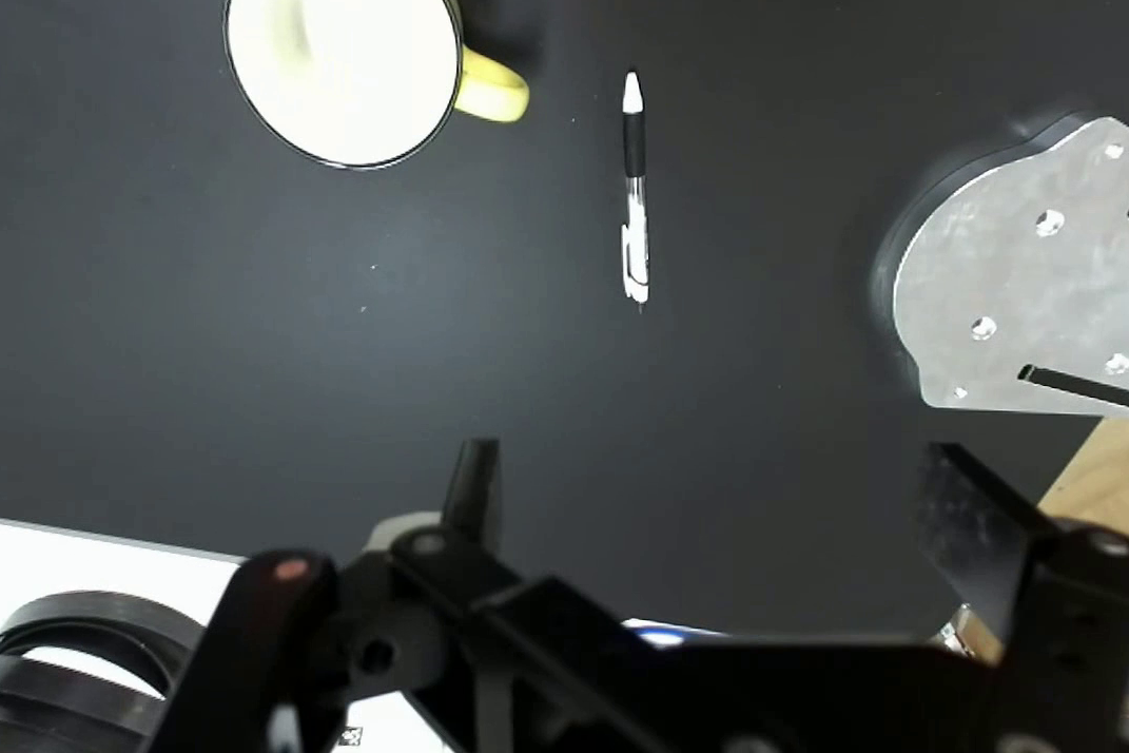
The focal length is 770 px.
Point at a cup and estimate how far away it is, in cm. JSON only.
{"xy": [351, 79], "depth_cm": 32.0}
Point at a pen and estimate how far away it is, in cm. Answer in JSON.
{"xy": [635, 193], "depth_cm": 43.4}
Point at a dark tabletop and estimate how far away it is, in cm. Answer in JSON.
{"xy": [258, 310], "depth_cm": 46.4}
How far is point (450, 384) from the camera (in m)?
0.499
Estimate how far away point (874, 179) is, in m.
0.446
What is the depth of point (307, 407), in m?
0.501
